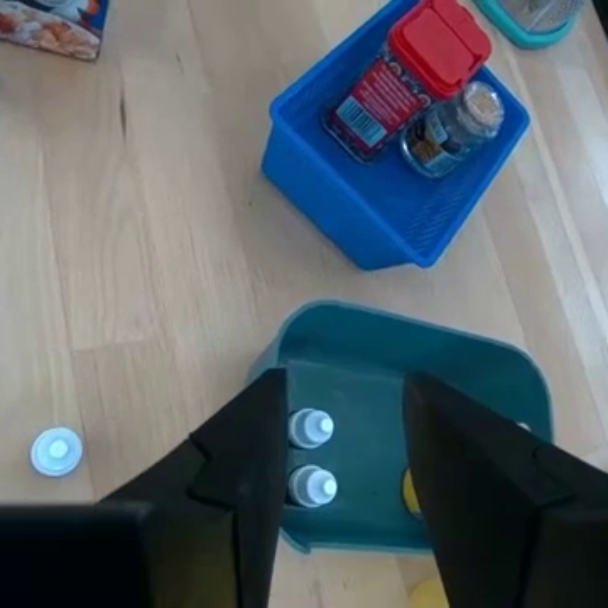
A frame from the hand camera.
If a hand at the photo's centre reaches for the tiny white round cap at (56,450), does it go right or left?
Left.
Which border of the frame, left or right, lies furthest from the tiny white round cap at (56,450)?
Right.
